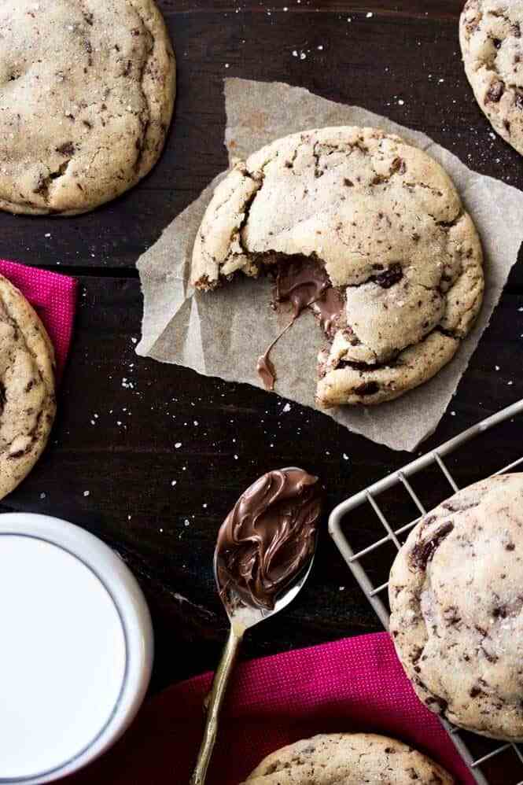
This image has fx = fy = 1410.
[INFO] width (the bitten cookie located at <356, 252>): 8.7 centimetres
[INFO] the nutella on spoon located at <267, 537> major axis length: 4.8 centimetres
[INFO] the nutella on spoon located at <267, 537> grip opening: 2.9 centimetres
